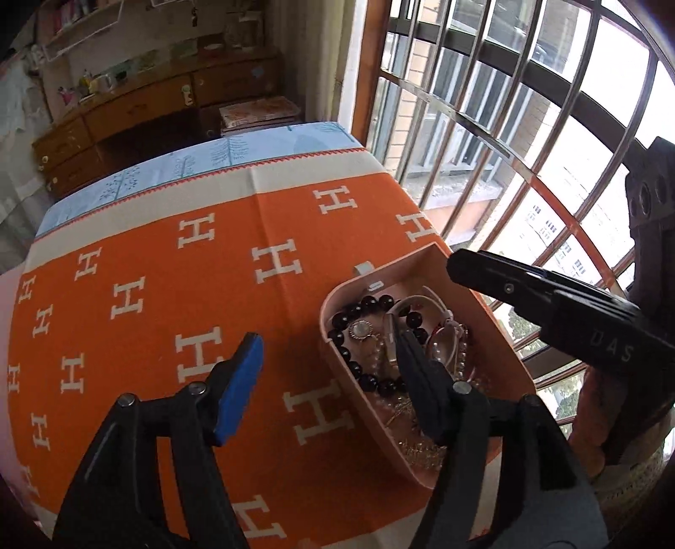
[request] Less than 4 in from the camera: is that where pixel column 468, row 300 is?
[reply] no
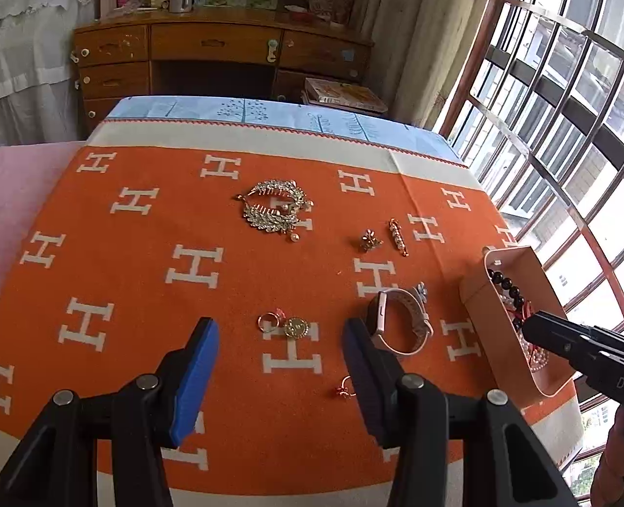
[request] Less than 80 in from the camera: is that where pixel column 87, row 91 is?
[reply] yes
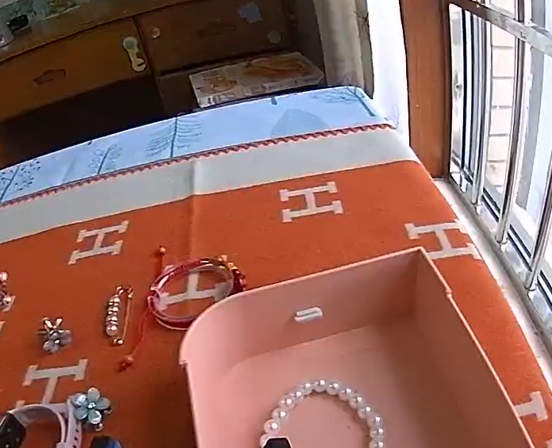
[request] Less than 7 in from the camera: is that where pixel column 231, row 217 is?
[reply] no
